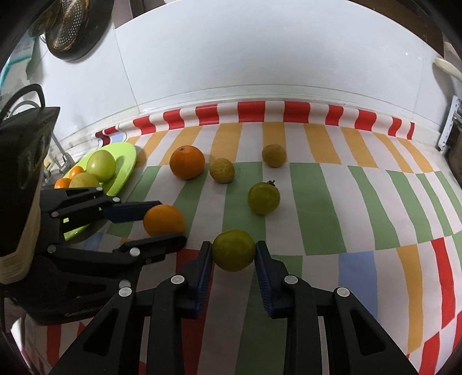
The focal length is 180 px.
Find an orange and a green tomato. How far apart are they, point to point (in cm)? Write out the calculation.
Orange: pixel (186, 160), depth: about 18.6 cm
Green tomato: pixel (263, 197), depth: about 14.8 cm
Gap across the image: about 8.6 cm
Depth gap = 18.6 - 14.8 = 3.8 cm
Distance = sqrt(gap across the image^2 + depth gap^2) = sqrt(8.6^2 + 3.8^2) = 9.4 cm
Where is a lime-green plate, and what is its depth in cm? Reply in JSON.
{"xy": [124, 153], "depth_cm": 25.1}
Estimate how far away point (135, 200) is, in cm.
19.4
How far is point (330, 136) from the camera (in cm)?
23.4
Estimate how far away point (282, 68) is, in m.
0.219
